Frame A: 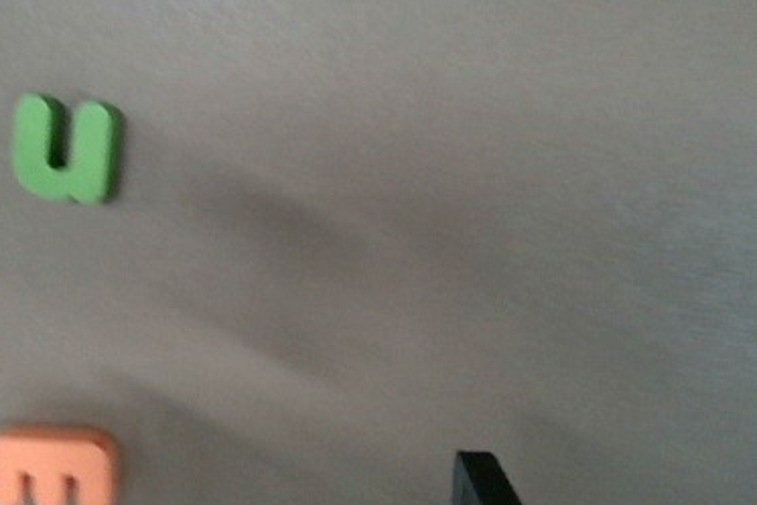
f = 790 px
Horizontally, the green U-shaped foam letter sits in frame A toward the left.
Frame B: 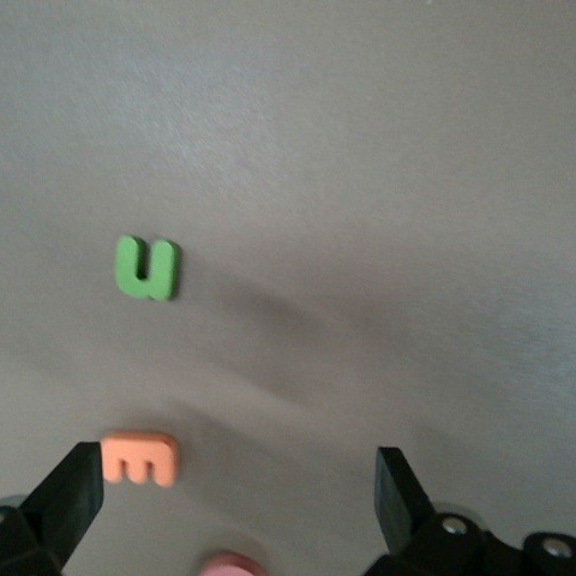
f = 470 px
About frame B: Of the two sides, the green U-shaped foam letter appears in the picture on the left.
